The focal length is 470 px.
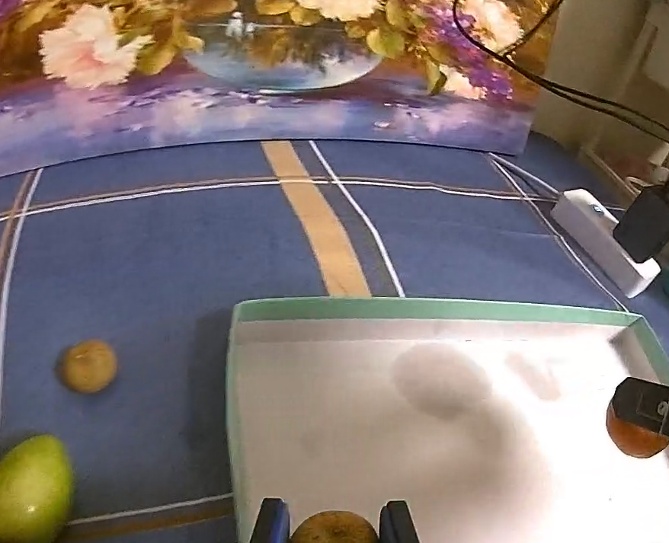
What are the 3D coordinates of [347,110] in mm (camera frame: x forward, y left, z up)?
(413, -12, 150)

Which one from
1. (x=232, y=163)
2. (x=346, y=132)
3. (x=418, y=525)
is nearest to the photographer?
(x=418, y=525)

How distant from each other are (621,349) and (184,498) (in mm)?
316

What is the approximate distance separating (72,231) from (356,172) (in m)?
0.224

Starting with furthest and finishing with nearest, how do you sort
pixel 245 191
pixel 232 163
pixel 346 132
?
pixel 346 132 > pixel 232 163 > pixel 245 191

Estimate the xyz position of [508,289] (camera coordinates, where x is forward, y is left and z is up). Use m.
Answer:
(0.319, -0.124, -0.008)

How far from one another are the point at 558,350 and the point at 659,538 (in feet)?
0.467

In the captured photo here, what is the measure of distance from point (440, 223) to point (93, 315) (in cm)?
25.3

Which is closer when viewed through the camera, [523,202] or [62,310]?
[62,310]

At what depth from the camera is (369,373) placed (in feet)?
0.790

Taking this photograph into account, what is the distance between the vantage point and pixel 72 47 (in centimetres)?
29.6

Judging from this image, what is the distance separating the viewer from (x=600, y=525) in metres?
0.199

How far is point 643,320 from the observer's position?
0.293 meters

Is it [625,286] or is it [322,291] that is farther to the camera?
[625,286]

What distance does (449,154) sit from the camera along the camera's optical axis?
46.1 centimetres

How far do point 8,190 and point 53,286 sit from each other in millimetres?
136

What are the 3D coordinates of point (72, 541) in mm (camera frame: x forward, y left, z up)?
(149, 113, -106)

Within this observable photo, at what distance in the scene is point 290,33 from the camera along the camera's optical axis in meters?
0.358

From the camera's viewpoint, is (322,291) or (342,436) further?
(322,291)

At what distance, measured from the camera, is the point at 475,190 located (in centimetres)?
41.7

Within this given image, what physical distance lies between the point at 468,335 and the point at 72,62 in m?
0.354

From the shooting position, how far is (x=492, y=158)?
0.487 meters

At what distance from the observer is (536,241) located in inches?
15.00
